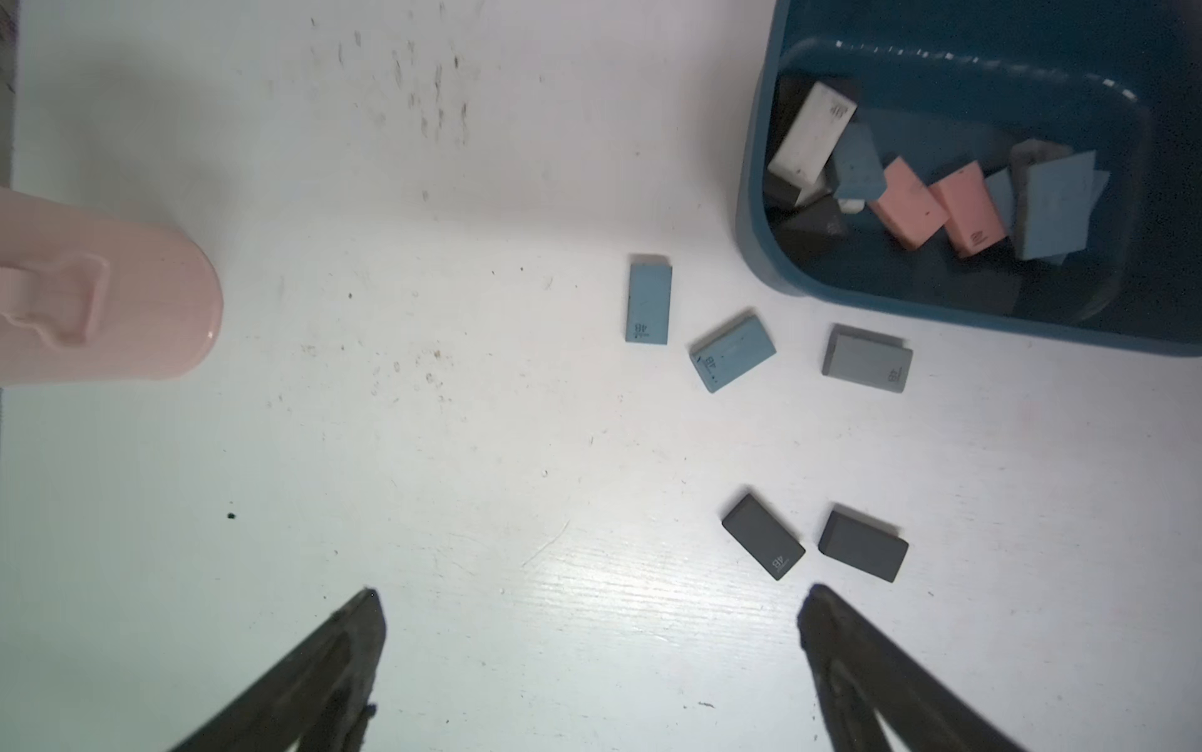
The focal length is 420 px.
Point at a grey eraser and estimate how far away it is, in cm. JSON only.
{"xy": [861, 361], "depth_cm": 24.7}
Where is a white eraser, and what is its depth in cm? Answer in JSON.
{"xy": [799, 160], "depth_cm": 22.1}
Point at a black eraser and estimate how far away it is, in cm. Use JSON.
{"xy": [749, 523], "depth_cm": 25.4}
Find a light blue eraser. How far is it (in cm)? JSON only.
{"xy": [740, 348], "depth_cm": 24.9}
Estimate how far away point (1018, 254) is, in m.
0.23
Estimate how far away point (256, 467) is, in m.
0.28
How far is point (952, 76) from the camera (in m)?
0.24
